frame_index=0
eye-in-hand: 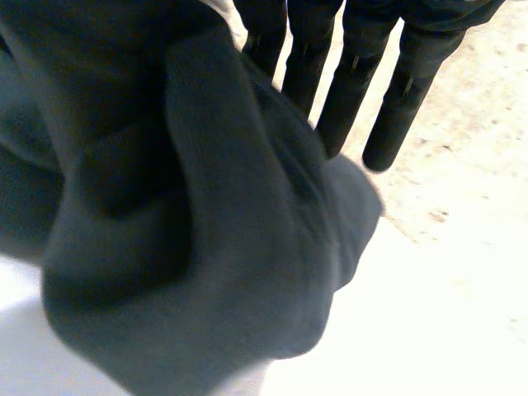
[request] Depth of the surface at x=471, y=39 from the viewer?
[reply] 50.8 cm.
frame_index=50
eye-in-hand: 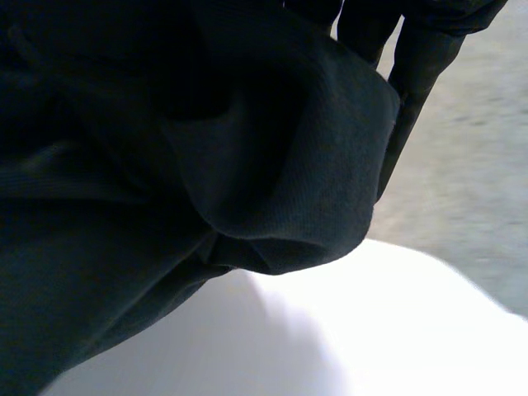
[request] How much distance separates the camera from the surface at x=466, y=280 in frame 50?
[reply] 53.4 cm.
